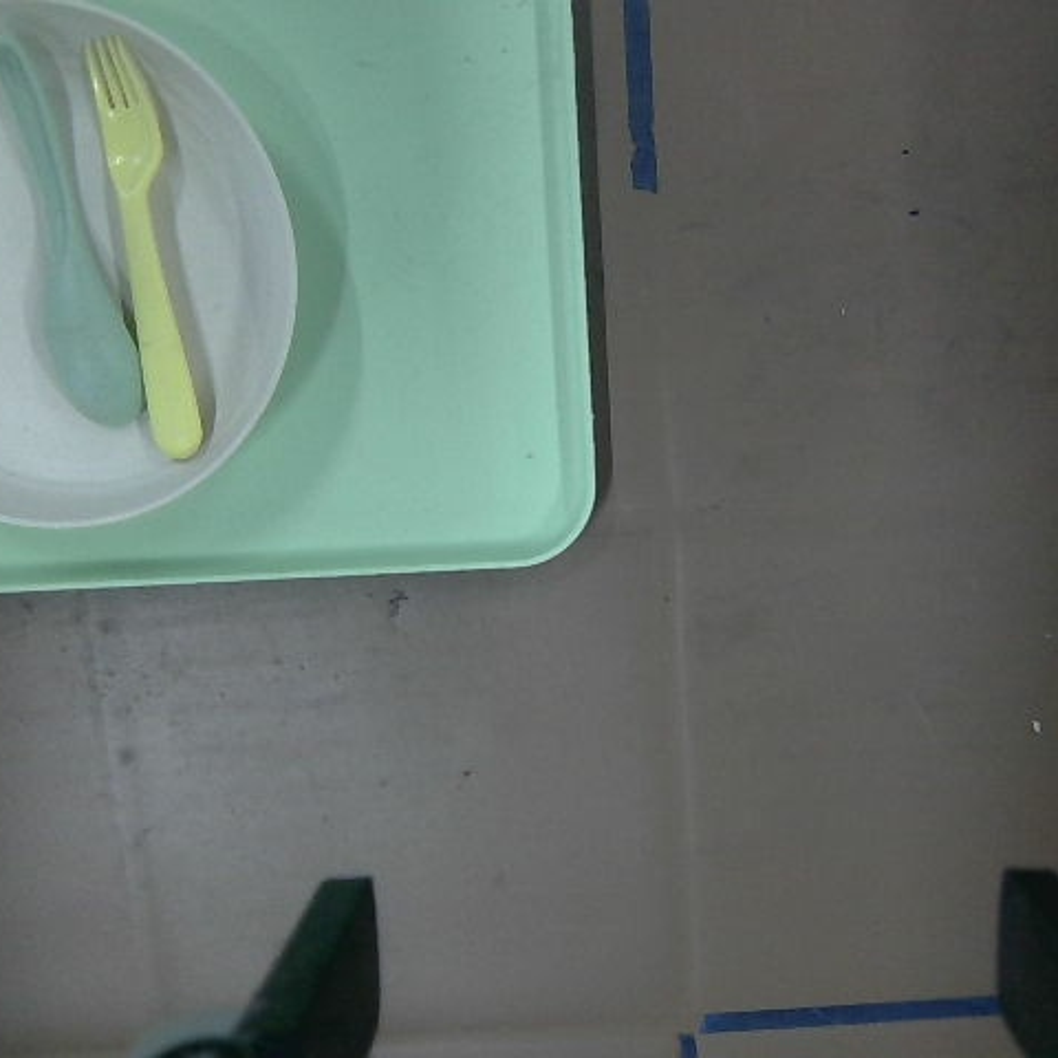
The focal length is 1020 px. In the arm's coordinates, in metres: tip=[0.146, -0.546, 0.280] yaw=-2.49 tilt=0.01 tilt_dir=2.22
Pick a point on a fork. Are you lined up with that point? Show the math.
Fork: at (133, 148)
Going straight down, the gripper lands at: (637, 595)
Gap right in the picture ≈ -0.195 m
Gap up in the picture ≈ 0.184 m
Picture right, in the arm's axes = (cos(yaw), sin(yaw)) = (cos(-2.49), sin(-2.49)) = (-0.795, -0.606)
Picture up, in the arm's axes = (-sin(yaw), cos(yaw)) = (0.606, -0.795)
Move = gap right * picture right + gap up * picture up = -0.195 * (-0.795, -0.606) + 0.184 * (0.606, -0.795) = (0.267, -0.028) m
Target = tip + move = (0.146, -0.546) + (0.267, -0.028) = (0.413, -0.574) m
Length of the move = sqrt(0.267^2 + (-0.028)^2) = 0.268 m
Lined up (within 0.02 m)? 0.268 >= 0.02, so no
